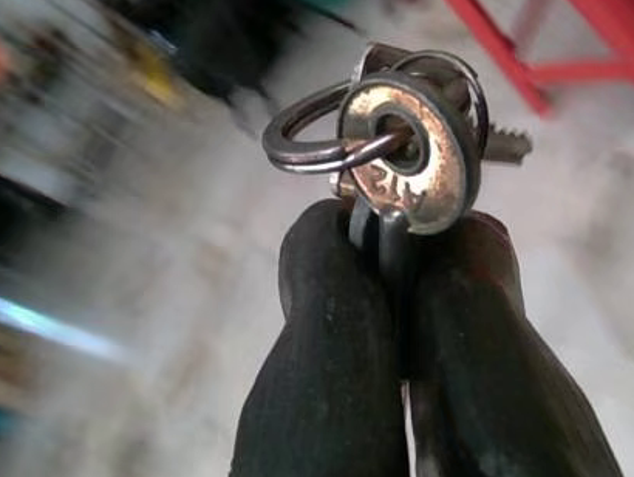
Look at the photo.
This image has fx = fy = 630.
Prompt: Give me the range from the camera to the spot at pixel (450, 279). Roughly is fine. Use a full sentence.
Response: Seen from the camera, the spot at pixel (450, 279) lies at a depth of 7 cm.

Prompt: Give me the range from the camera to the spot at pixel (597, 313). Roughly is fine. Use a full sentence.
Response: Seen from the camera, the spot at pixel (597, 313) lies at a depth of 91 cm.

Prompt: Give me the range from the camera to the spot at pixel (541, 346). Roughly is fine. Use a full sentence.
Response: Seen from the camera, the spot at pixel (541, 346) lies at a depth of 7 cm.

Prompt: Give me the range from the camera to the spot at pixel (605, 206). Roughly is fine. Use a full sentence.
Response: Seen from the camera, the spot at pixel (605, 206) lies at a depth of 99 cm.

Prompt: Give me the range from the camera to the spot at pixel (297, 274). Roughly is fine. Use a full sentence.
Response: Seen from the camera, the spot at pixel (297, 274) lies at a depth of 8 cm.

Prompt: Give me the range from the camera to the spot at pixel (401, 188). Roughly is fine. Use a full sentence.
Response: Seen from the camera, the spot at pixel (401, 188) lies at a depth of 8 cm.

